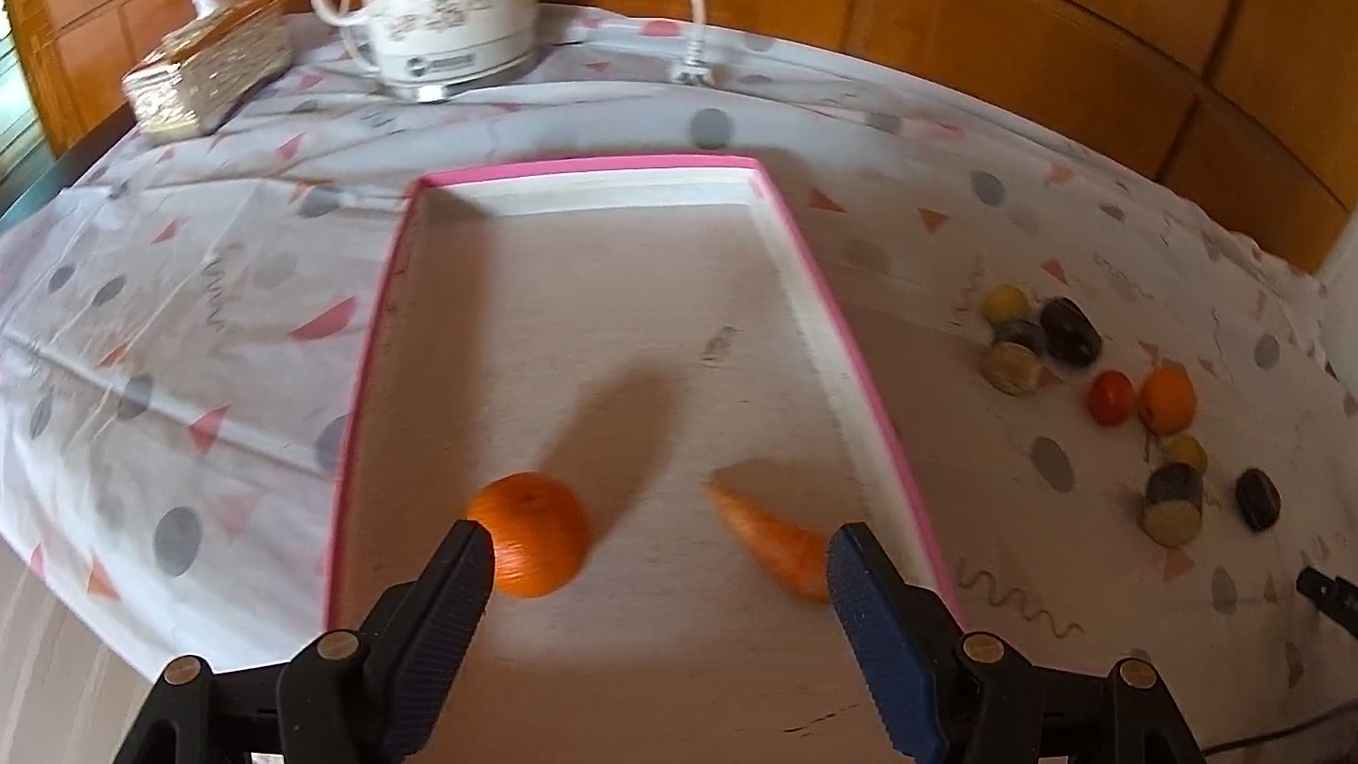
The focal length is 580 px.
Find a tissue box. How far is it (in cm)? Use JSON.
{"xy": [211, 64], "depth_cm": 36.6}
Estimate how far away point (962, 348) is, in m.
0.27
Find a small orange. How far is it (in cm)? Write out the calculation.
Position in the image: (534, 523)
Opposite edges: (509, 475), (556, 589)
Apparent size = √((556 − 509)² + (589 − 475)²) = 123 px
True size ≈ 3.6 cm
Distance from the camera = focal length × true size ÷ apparent size = 580 × 3.6 ÷ 123 = 17.0 cm
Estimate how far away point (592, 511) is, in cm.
19.7
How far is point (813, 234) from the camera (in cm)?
31.3
